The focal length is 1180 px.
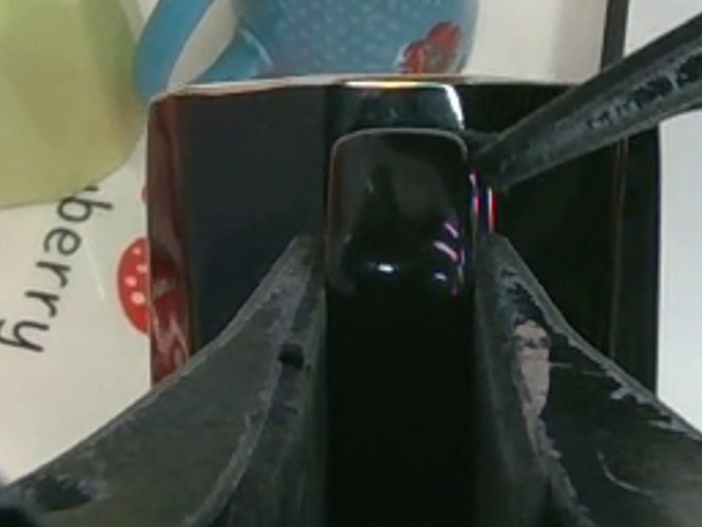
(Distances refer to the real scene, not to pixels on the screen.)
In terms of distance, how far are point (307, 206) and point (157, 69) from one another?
194 mm

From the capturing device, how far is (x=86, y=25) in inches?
12.71

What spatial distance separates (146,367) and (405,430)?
23.8cm

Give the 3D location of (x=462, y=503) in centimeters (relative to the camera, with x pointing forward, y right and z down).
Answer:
(13.0, 1.2, 2.5)

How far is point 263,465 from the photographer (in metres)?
0.08

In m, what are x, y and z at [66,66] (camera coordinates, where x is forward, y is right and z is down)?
(0.329, -0.079, -0.055)

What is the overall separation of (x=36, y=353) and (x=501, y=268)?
10.05 inches

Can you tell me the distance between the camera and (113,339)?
0.36 m

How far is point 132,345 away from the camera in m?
0.36

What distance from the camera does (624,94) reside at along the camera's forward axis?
11.9cm

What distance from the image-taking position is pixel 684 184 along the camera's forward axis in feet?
1.24

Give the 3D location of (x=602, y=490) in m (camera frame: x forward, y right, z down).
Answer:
(0.074, 0.016, 0.014)

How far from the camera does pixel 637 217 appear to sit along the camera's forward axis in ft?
0.53

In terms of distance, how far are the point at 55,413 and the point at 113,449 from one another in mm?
272

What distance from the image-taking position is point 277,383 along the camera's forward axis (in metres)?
0.10

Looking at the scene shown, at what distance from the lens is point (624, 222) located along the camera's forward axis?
0.16 meters
